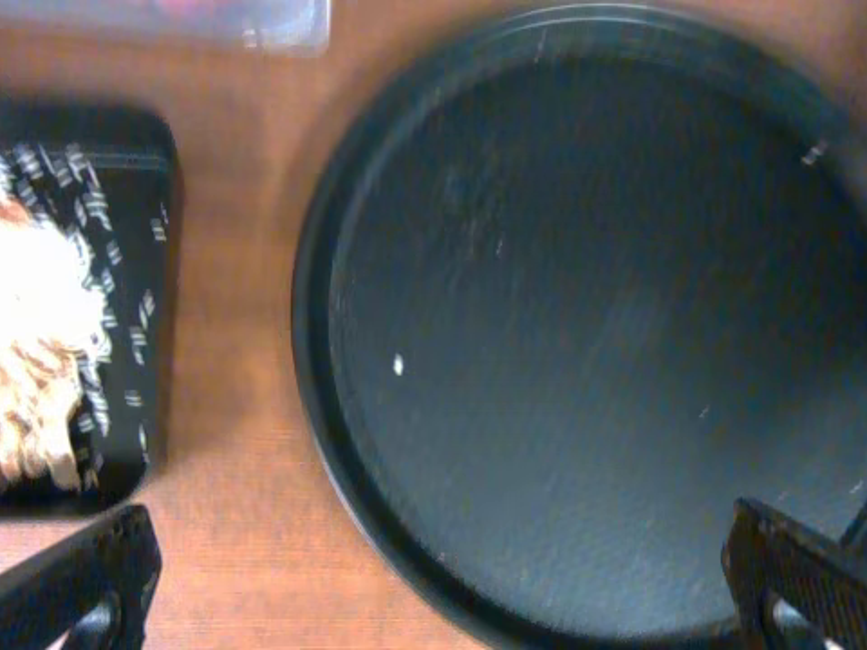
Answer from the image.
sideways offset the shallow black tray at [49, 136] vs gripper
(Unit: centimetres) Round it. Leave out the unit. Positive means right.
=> -20
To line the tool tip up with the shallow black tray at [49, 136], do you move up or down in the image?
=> up
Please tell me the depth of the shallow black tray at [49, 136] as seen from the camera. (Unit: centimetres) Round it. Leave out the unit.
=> 29
